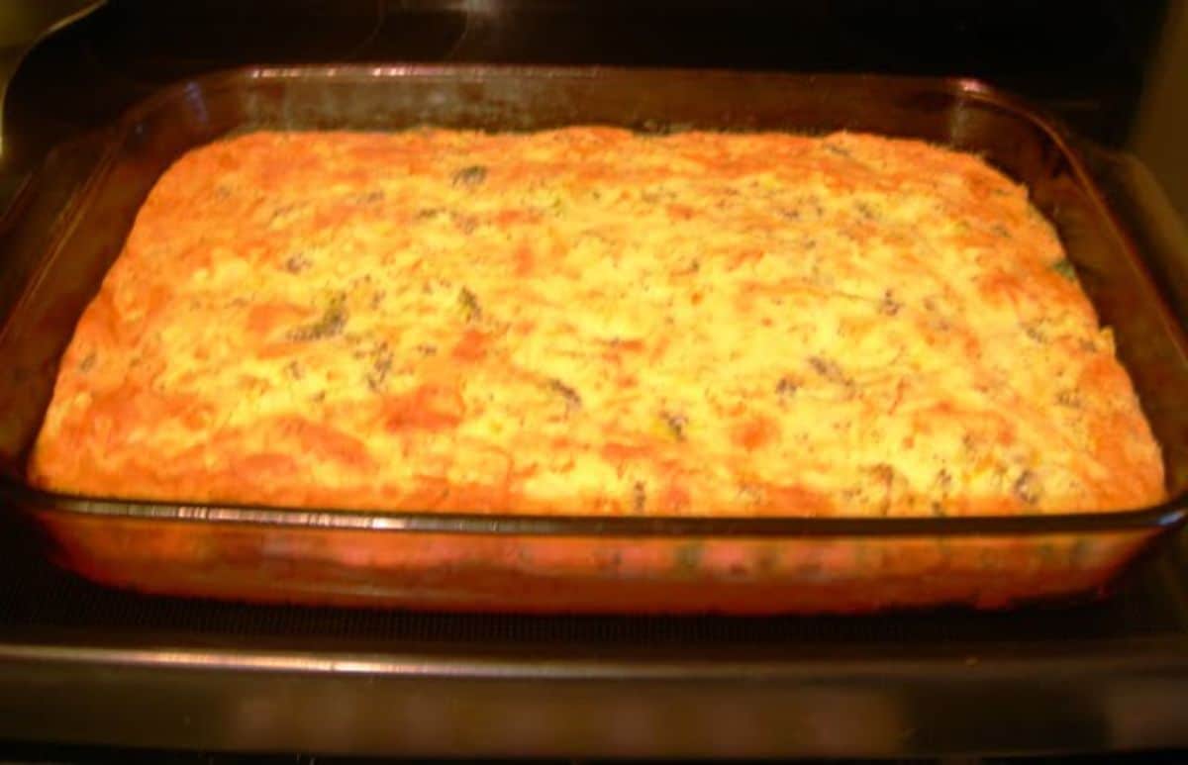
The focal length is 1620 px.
real length of the golden brown crust at x=595, y=336? Reply in plain English.
Answer:
Physically, the golden brown crust at x=595, y=336 is about 315 mm in length.
How far away does the golden brown crust at x=595, y=336 sit from the point where this was shot? Reply in plain English.
Answer:
The z-distance from the camera to the golden brown crust at x=595, y=336 is 496 mm.
